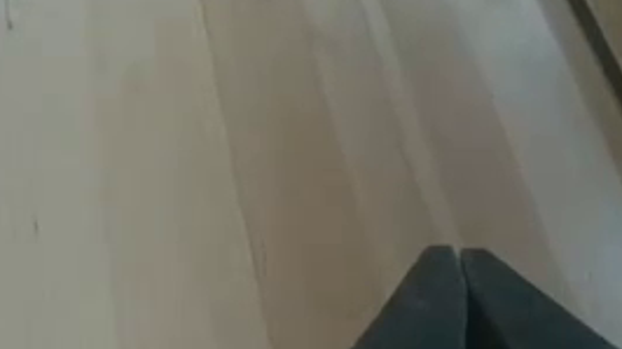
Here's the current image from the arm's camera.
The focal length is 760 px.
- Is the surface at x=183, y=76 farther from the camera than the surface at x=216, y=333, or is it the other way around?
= surface at x=183, y=76
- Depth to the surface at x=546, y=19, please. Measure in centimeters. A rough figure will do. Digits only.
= 44
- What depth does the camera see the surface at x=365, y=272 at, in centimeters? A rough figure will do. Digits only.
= 28
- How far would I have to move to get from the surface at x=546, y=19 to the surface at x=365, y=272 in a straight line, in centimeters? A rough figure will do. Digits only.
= 24
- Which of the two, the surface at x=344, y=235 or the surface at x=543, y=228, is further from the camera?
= surface at x=543, y=228
